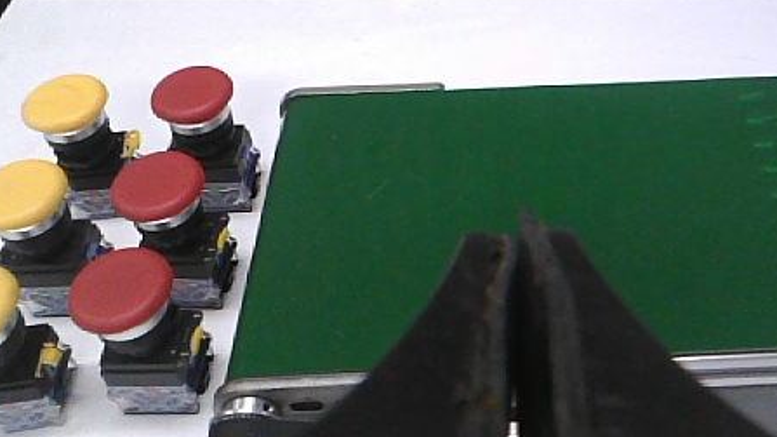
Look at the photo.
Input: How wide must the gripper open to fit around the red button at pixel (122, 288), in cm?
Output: 3.8
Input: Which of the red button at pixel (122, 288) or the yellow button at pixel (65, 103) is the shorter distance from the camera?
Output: red button
